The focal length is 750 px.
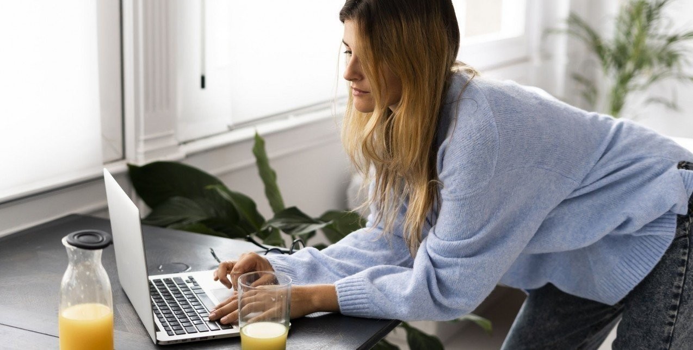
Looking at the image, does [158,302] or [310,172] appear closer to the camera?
[158,302]

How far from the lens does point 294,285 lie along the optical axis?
4.09 feet

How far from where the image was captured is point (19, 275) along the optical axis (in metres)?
1.35

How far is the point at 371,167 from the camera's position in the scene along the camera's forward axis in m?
1.59

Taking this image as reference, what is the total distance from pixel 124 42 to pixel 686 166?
4.39ft

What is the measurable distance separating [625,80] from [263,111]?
2599 millimetres

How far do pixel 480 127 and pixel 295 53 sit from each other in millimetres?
1438

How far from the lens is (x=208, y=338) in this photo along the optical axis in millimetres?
1110

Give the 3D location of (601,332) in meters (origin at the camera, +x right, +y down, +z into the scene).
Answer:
(0.61, 0.38, 1.78)

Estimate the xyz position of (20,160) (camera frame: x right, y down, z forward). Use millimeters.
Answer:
(-741, -33, 1695)

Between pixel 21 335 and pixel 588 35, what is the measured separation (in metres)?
4.12

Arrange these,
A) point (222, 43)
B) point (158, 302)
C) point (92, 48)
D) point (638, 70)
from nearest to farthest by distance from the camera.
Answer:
1. point (158, 302)
2. point (92, 48)
3. point (222, 43)
4. point (638, 70)

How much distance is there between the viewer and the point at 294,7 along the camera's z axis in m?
2.54

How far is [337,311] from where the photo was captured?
1.24 meters

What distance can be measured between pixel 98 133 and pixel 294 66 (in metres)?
0.88

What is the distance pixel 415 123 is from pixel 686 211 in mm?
587

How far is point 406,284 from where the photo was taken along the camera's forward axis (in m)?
1.26

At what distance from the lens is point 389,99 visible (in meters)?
1.32

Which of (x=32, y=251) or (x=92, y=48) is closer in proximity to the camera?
(x=32, y=251)

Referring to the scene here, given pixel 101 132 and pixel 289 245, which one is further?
pixel 289 245

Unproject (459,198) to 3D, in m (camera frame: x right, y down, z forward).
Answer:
(0.19, 0.04, 1.22)

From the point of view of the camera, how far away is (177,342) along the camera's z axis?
3.59 feet

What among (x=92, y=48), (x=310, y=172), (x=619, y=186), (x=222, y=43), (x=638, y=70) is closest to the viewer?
(x=619, y=186)
